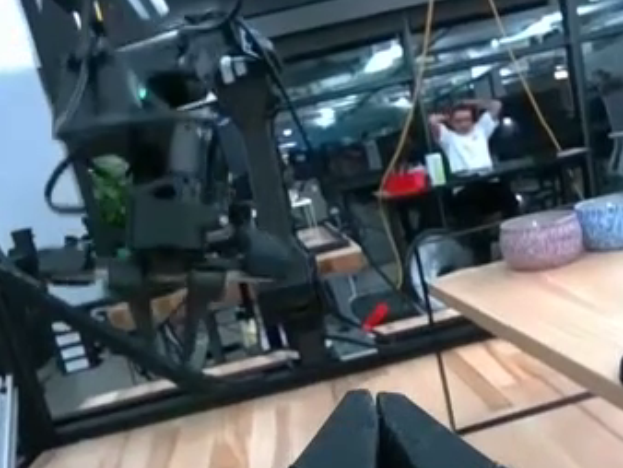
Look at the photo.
Q1. is the small patterned candle cup located at 539,234 over 2.7cm wide
Options: No | Yes
A1. Yes

Q2. Tell me the distance from the viewpoint to the small patterned candle cup located at 539,234.
Options: 46.5cm | 26.7cm | 15.4cm | 80.7cm
A2. 46.5cm

